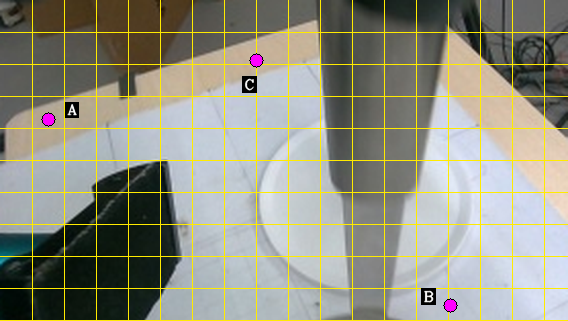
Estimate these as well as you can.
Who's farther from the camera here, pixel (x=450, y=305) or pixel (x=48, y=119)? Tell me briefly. The more distant is pixel (x=48, y=119).
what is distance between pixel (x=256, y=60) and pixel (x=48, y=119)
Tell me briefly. Close to 268 millimeters.
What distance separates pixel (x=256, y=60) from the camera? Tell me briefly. About 608 millimeters.
